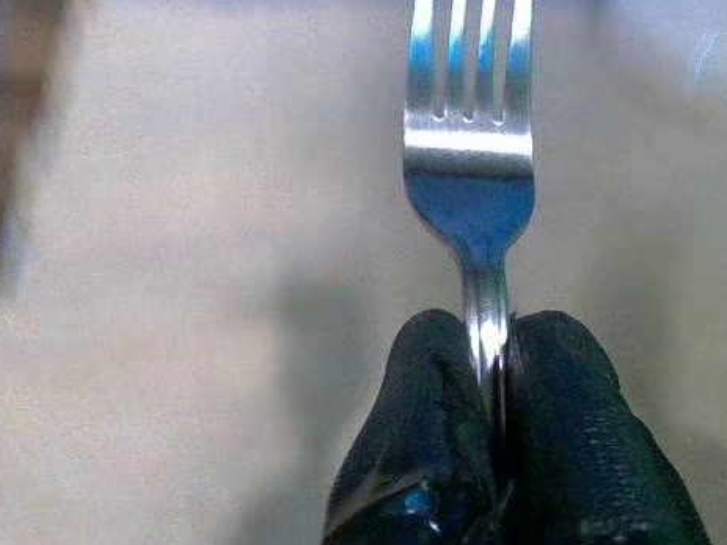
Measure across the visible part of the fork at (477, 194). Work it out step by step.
Physical span ≈ 2.3 cm
Edge pixels: (407, 194), (533, 194)
Span in the image = 533 - 407 = 126 px
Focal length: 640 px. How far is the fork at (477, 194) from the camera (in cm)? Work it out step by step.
Distance from the camera = focal length · physical span / span in the image = 640 · 2.3 / 126 = 11.7 cm
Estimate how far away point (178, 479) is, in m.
0.17
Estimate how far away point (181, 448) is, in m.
0.17
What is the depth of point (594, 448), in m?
0.07
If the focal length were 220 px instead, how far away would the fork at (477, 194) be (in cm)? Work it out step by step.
Distance from the camera = focal length · physical span / span in the image = 220 · 2.3 / 126 = 4.0 cm
